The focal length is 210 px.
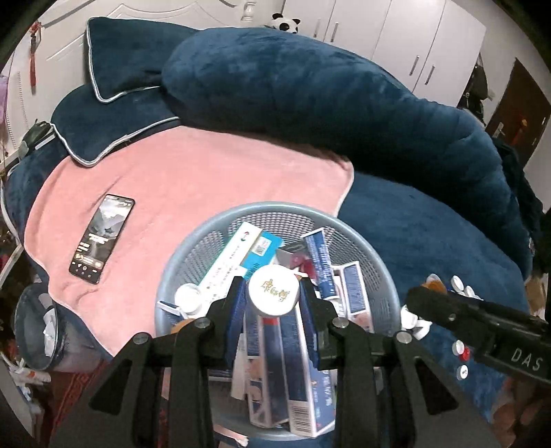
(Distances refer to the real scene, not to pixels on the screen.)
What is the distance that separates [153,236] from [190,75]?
437 millimetres

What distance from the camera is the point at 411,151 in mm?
435

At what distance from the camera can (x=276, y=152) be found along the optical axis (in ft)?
1.639

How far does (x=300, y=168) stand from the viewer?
0.471 m

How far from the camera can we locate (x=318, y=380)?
132 mm

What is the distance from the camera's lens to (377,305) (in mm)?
225

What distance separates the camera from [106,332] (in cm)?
18.3

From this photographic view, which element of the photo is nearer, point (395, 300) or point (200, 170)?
point (395, 300)

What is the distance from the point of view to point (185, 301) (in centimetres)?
18.2

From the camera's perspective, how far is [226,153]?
0.448 meters

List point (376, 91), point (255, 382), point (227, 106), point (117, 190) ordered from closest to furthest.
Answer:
1. point (255, 382)
2. point (117, 190)
3. point (376, 91)
4. point (227, 106)

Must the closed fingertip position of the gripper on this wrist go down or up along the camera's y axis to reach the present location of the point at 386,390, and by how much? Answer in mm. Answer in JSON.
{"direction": "down", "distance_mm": 26}

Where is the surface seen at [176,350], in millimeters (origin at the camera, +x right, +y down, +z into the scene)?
(-35, 43, 61)

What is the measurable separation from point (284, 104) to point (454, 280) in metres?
0.547

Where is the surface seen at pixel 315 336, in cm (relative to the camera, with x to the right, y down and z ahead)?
(1.6, 4.2, 7.5)

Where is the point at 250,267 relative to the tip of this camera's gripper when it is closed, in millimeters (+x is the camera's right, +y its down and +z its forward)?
(-25, 4, 84)

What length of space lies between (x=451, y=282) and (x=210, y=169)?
0.564 m

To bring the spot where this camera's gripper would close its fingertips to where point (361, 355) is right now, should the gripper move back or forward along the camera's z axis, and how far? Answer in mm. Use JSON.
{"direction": "back", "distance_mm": 71}

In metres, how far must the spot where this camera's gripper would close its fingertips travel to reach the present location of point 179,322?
0.093

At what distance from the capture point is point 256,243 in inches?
9.00

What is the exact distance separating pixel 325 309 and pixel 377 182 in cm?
52.5

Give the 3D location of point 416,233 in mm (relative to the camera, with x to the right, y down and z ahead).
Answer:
(331, 10, 417)

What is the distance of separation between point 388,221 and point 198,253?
395 millimetres

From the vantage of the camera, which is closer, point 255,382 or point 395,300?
point 255,382

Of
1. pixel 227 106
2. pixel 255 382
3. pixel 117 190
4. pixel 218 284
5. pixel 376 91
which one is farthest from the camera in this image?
pixel 227 106

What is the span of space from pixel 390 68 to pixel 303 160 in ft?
4.777

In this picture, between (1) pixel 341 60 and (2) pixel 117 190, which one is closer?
(2) pixel 117 190
